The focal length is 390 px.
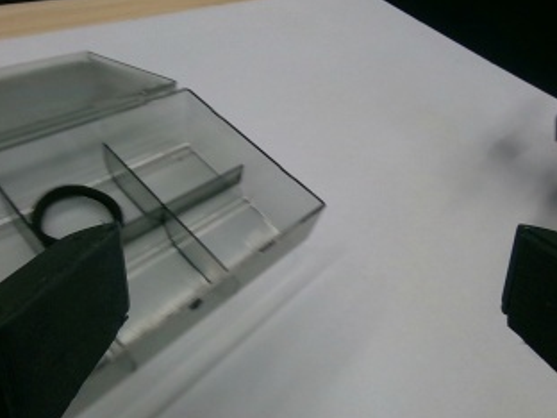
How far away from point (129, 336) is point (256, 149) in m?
0.123

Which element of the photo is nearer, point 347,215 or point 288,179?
point 288,179

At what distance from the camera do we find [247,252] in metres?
0.238

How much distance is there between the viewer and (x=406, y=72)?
0.468 metres

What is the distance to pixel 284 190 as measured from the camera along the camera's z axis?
0.761 ft

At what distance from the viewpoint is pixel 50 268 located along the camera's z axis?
0.213 ft

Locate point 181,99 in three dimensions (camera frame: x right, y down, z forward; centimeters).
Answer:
(-6.3, -7.2, 25.3)

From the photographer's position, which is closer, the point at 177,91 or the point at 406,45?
the point at 177,91

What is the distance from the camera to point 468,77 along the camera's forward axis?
19.78 inches

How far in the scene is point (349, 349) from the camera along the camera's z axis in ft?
0.708

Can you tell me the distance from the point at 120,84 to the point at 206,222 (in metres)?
0.110

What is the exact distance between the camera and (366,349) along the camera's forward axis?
8.59 inches

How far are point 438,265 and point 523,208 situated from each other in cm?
13.3

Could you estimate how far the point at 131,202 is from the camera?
0.238 m

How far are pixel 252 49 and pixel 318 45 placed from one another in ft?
0.297

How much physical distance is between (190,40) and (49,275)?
15.27 inches

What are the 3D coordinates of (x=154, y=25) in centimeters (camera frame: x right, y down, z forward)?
(-12.9, -19.0, 40.2)

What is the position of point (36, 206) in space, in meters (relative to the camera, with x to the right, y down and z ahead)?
(-0.134, -0.001, 0.215)

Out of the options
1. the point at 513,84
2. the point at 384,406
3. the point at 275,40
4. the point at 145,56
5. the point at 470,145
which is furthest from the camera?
the point at 513,84

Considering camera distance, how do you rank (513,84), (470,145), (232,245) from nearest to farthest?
(232,245) → (470,145) → (513,84)

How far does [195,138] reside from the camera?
0.270 meters

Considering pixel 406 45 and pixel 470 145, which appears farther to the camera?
pixel 406 45

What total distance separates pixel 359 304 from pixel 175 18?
0.362 meters
